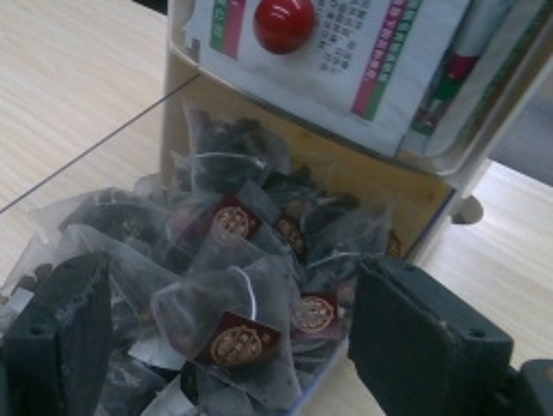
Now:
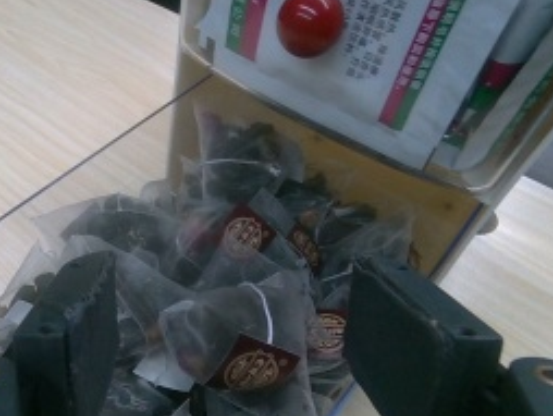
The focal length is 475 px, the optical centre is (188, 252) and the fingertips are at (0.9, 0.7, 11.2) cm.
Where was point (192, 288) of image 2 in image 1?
[183, 274]
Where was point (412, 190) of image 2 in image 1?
[389, 179]
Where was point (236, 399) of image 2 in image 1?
[224, 375]
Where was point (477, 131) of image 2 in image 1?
[443, 120]
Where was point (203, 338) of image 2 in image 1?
[192, 317]
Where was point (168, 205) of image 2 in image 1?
[160, 198]
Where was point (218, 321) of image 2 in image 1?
[205, 301]
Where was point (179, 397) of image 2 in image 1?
[170, 375]
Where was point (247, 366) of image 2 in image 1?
[232, 342]
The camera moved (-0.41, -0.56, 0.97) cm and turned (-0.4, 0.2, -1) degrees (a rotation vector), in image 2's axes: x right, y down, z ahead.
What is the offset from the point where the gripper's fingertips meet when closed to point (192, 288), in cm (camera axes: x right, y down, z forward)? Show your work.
Same point in image 1: (183, 274)
Lens distortion: small
With the camera's turn undone = (183, 274) rotated by (0.4, -0.2, 1) degrees = (181, 271)
Shift in y = 271 - 288 = -17 px
Pixels from centre = 271 - 252 = 19 px
Depth = (focal length * move down - pixels from centre * move ahead) / shift = (475 * (-0.56) - 19 * 0.97) / (-17) = (-266 - 18.43) / (-17) = -284.43 / (-17) = 16.7 cm
Right of the camera = (x - centre x) * depth / focal length = (192 - 188) * 16.7 / 475 = 0.1 cm
Down from the camera = (y - centre y) * depth / focal length = (288 - 252) * 16.7 / 475 = 1.3 cm
Offset = (right, down, depth) - fingertips = (0.1, 1.3, 16.7) - (0.9, 0.7, 11.2) = (-0.8, 0.6, 5.5) cm
Would closing now pinch that exact spot? no
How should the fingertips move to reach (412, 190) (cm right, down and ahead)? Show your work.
Same point in image 1: (389, 179)
Lens distortion: small
With the camera's turn undone = (389, 179) rotated by (0.4, -0.2, 1) degrees = (389, 179)
Shift in x = 389 - 412 = -23 px
Pixels from centre = 389 - 188 = 201 px
Depth = (focal length * move right - pixels from centre * move ahead) / shift = (475 * (-0.41) - 201 * 0.97) / (-23) = (-194.75 - 194.97) / (-23) = -389.72 / (-23) = 16.9 cm
Right of the camera = (x - centre x) * depth / focal length = (412 - 188) * 16.9 / 475 = 8.0 cm
Down from the camera = (y - centre y) * depth / focal length = (190 - 252) * 16.9 / 475 = -2.2 cm
Offset = (right, down, depth) - fingertips = (8.0, -2.2, 16.9) - (0.9, 0.7, 11.2) = (7.1, -2.9, 5.7) cm
Would closing now pinch that exact spot? no
